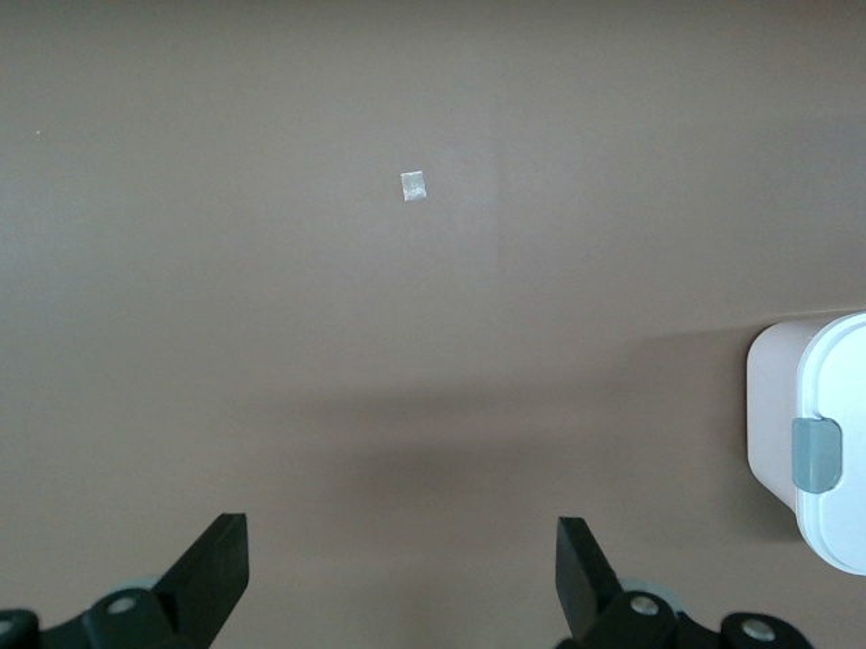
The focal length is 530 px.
the lid at (831, 381) depth (from camera): 43.7 cm
the lid at (831, 381) lateral side: Right
